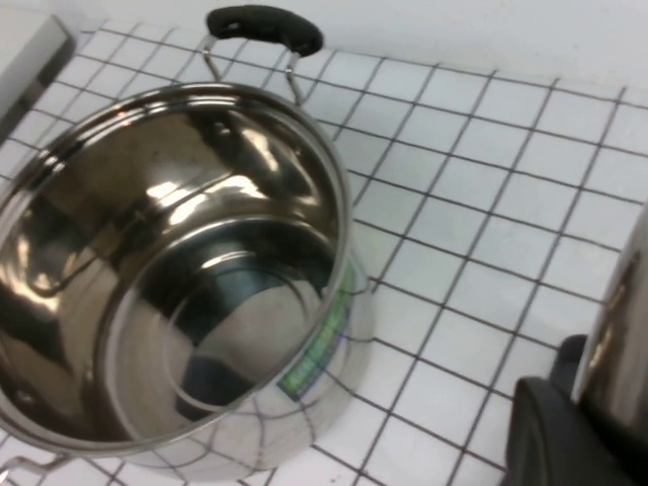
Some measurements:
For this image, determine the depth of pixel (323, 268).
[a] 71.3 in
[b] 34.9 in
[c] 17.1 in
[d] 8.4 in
c
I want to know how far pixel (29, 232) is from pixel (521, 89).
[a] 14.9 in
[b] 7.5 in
a
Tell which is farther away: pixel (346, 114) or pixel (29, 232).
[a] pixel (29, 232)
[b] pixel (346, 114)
b
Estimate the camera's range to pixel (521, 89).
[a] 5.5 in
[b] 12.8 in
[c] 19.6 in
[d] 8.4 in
c
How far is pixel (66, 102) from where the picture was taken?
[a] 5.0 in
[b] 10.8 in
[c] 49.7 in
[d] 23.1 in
d
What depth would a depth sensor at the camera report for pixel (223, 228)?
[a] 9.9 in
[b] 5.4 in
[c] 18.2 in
c
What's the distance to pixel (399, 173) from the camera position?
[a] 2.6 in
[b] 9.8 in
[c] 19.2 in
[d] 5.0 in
c
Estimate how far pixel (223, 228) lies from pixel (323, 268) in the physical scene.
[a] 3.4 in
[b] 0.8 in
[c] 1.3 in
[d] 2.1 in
a
